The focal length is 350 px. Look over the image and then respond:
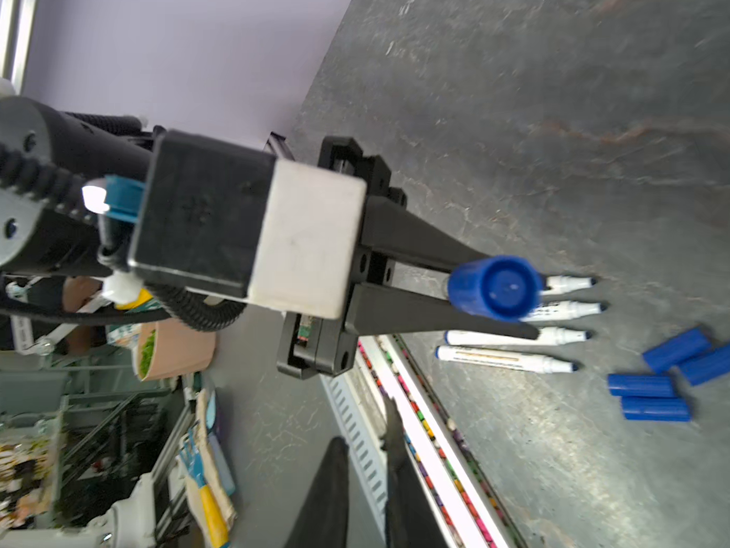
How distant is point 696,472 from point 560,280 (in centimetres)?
13.2

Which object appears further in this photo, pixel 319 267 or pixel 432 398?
pixel 432 398

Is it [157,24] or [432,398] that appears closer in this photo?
[432,398]

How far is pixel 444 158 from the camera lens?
385 millimetres

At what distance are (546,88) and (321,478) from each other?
0.353 meters

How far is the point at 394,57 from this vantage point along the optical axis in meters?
0.468

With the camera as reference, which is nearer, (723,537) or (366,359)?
(723,537)

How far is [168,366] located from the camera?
2.283 ft

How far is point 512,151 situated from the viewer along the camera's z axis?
33.0 cm

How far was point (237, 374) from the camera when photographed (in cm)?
67.8

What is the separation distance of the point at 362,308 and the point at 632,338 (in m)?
0.219

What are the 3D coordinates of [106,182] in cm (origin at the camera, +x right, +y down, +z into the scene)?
(-6.4, -2.1, 8.6)

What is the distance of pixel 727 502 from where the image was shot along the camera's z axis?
21.1 centimetres

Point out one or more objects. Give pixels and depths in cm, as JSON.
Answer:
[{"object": "loose caps", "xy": [656, 409], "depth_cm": 22.8}]

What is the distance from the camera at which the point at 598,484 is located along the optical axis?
0.841ft

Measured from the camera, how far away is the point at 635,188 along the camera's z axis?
257 millimetres

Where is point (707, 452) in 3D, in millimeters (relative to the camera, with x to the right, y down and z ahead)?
(207, 101, 219)

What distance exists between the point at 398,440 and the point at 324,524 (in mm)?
26
